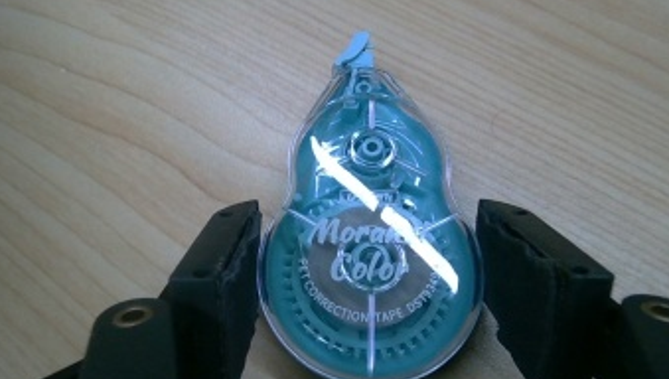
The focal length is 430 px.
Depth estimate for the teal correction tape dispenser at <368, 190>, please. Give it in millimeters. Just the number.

88

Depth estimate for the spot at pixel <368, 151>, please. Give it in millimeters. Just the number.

91

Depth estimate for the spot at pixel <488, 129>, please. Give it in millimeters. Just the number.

130

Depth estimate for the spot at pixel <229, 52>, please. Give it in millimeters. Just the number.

142

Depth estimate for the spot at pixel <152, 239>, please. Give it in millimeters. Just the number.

116

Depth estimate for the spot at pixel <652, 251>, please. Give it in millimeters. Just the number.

115

